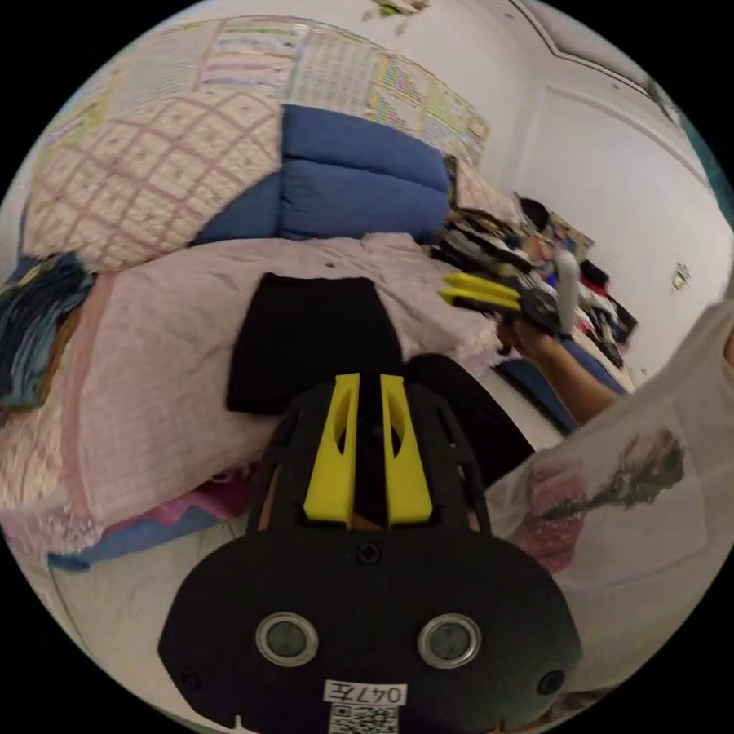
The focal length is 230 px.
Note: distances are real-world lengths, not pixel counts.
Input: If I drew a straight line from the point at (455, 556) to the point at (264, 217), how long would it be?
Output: about 148.8 centimeters
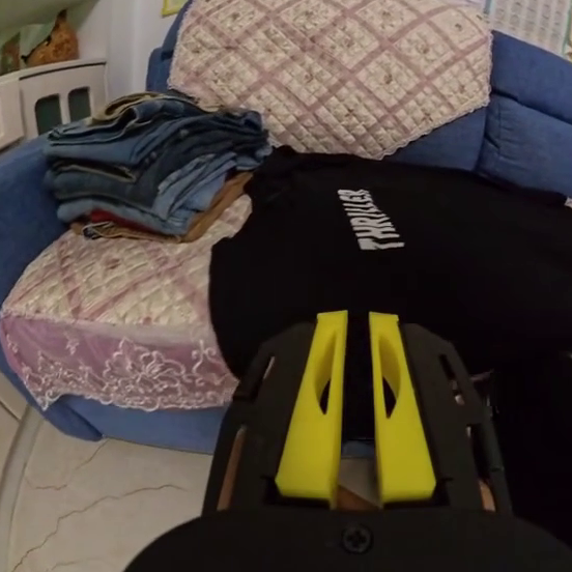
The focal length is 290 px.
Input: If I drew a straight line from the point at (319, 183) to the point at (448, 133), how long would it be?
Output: about 72.8 centimeters
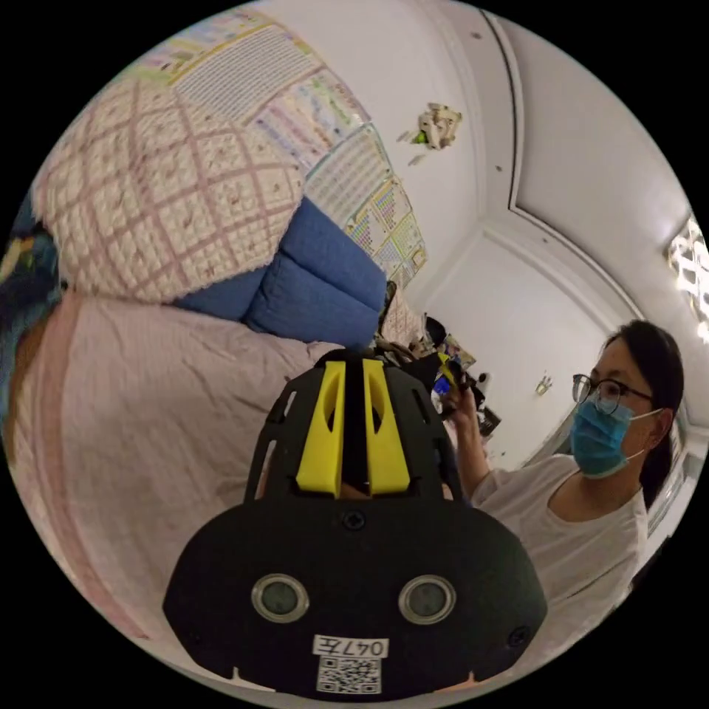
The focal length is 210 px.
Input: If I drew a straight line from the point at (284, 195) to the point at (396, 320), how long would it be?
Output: about 229.8 centimeters
